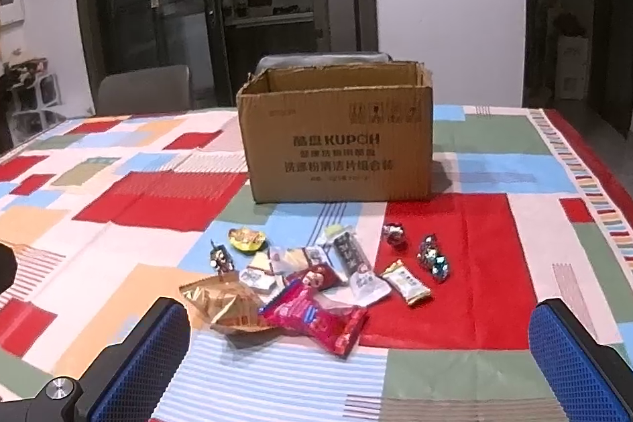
Along the image's vertical axis, the cardboard box at pixel [325, 134] is displaced from the pink packet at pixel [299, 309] in this direction: up.
the pink packet is the destination; in depth from the camera, the cardboard box at pixel [325, 134] goes closer
